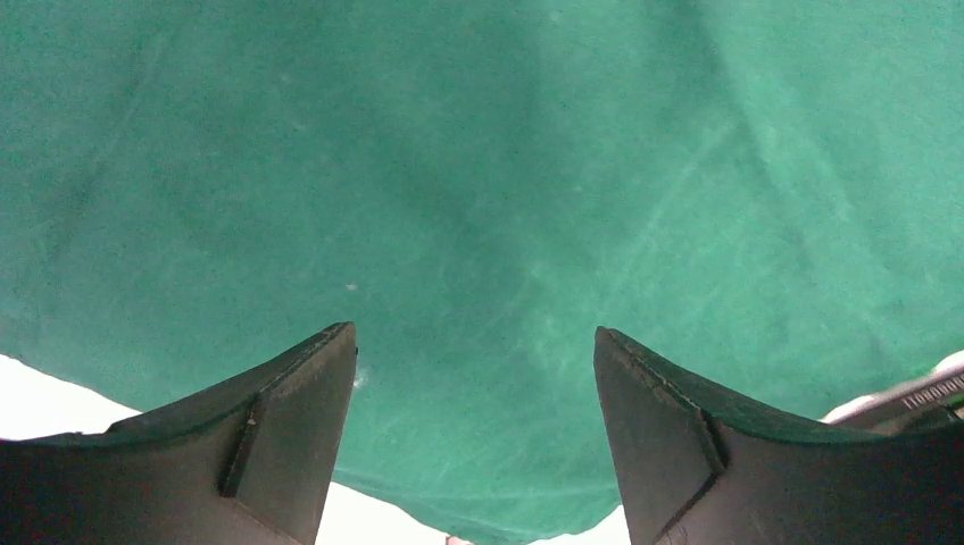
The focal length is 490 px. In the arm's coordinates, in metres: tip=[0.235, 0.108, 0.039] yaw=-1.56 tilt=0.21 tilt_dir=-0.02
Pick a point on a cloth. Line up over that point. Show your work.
Cloth: pixel (483, 176)
Going straight down, the gripper lands at: (474, 274)
Offset right in the image ~ 0.003 m
Offset up in the image ~ 0.038 m
Image right, in the arm's axes = (cos(yaw), sin(yaw)) = (cos(-1.56), sin(-1.56)) = (0.011, -1.000)
Image up, in the arm's axes = (-sin(yaw), cos(yaw)) = (1.000, 0.011)
Move = offset right * image right + offset up * image up = 0.003 * (0.011, -1.000) + 0.038 * (1.000, 0.011) = (0.038, -0.003) m
Goal = tip + move = (0.235, 0.108) + (0.038, -0.003) = (0.273, 0.105) m
Distance to move = sqrt(0.038**2 + (-0.003)**2) = 0.038 m
Lined up before the move (within 0.02 m)? 0.038 >= 0.02, so no
